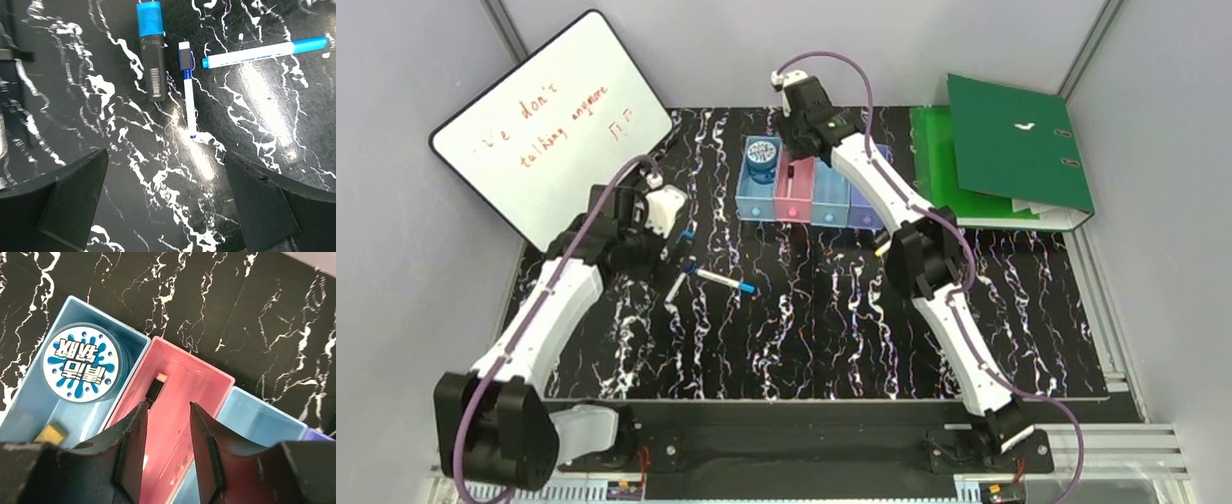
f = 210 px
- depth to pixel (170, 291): 23.4 cm.
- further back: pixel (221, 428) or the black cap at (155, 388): The black cap at (155, 388).
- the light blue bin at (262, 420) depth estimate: 23.0 cm.
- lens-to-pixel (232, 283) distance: 23.8 cm.
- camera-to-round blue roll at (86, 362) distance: 15.7 cm.
